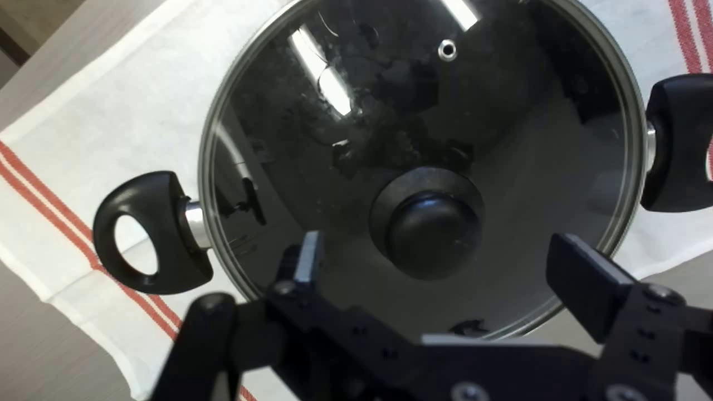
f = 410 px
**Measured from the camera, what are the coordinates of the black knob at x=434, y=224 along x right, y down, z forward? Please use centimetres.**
(3.6, 1.1, 19.3)

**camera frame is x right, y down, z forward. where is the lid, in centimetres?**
(3.3, -3.6, 20.1)

